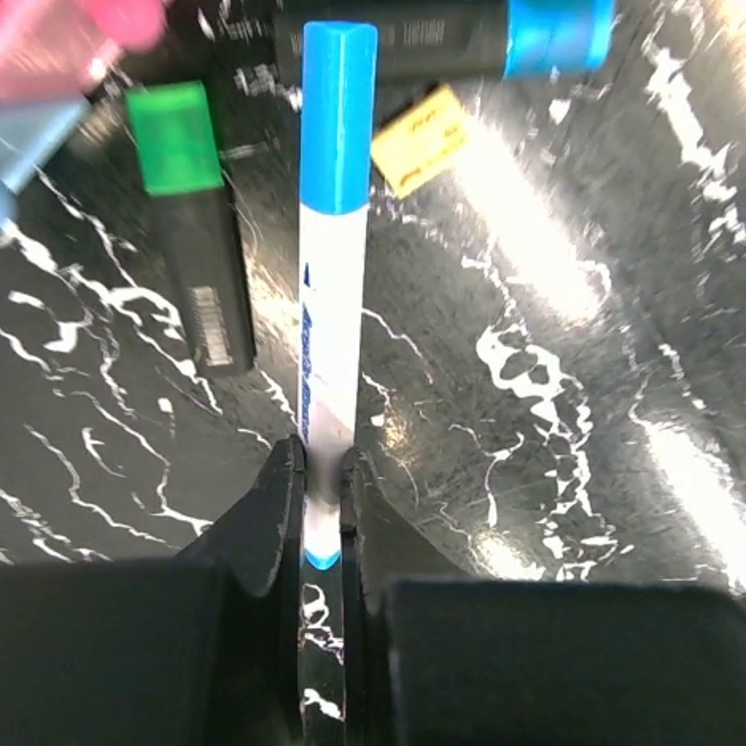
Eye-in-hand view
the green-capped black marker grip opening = 2.8 centimetres
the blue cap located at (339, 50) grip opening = 1.2 centimetres
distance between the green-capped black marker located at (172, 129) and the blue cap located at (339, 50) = 12.0 centimetres
